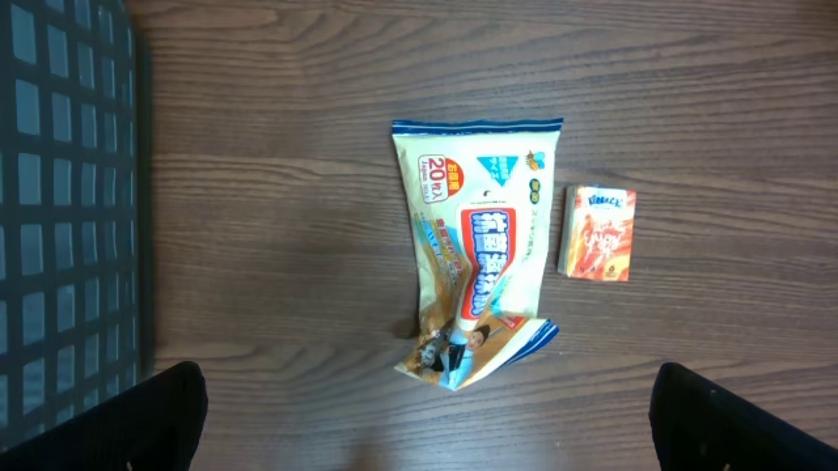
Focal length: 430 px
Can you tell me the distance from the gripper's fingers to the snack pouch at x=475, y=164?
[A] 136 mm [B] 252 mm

[B]

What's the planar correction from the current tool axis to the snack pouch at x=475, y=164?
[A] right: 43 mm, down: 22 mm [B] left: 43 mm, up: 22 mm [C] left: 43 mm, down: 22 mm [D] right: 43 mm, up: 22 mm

[A]

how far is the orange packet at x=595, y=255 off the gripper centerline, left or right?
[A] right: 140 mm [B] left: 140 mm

[A]

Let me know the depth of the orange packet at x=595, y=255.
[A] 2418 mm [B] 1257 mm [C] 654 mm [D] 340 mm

[D]

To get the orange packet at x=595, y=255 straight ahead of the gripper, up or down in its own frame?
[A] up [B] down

[B]

